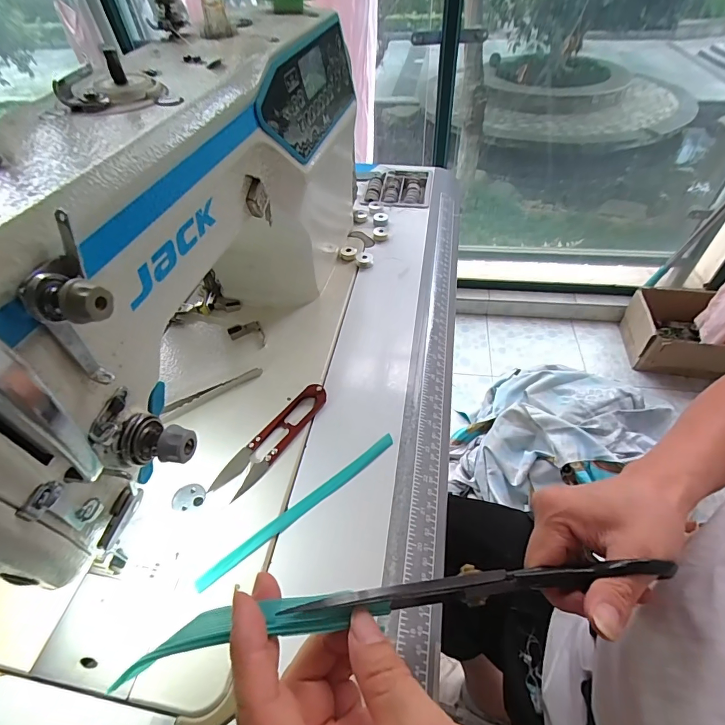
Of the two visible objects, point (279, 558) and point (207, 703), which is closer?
point (207, 703)

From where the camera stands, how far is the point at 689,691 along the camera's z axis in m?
0.233

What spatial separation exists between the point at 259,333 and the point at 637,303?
4.609 ft

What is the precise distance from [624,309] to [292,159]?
152.7cm

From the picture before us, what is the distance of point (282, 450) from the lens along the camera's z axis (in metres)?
0.317

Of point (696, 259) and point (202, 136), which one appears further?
point (696, 259)

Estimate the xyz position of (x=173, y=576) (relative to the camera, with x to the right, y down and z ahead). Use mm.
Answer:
(-124, 140, 262)

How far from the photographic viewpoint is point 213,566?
10.44 inches

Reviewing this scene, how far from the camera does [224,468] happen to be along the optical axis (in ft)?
1.018

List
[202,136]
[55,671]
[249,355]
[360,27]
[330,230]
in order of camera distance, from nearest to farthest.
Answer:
[202,136] → [55,671] → [249,355] → [330,230] → [360,27]

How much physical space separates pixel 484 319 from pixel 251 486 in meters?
1.360

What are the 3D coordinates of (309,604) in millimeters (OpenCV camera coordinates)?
(-26, 117, 192)

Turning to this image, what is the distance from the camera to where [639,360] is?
1.284 metres

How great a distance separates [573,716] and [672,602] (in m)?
0.142

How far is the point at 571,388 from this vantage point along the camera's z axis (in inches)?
44.20

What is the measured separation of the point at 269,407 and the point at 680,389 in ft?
4.690

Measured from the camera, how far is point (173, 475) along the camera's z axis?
0.309 m

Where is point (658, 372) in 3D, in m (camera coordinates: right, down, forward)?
(0.963, 0.032, 1.300)

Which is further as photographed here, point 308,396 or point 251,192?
point 308,396

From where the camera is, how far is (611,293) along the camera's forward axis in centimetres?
145.3

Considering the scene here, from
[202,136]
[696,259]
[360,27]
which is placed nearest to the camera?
[202,136]

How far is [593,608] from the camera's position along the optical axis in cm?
22.4

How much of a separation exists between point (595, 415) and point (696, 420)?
0.756 m
